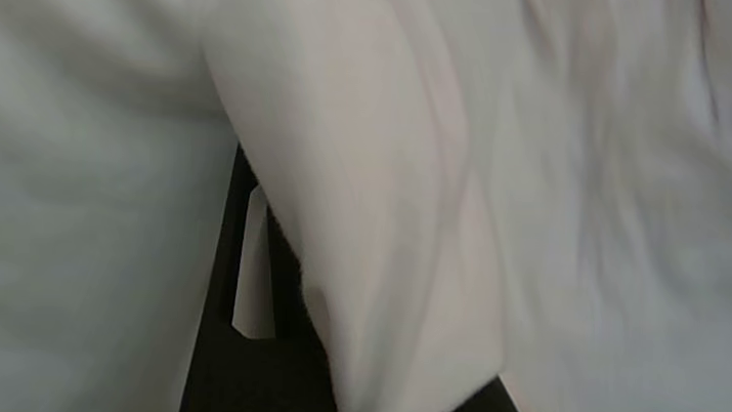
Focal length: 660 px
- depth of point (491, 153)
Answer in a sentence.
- The camera's distance to point (491, 153) comes out to 18.6 inches.
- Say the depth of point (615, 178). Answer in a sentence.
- The estimated depth of point (615, 178) from the camera is 17.2 inches.
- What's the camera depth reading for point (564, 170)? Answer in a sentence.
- The distance from the camera to point (564, 170) is 18.2 inches.
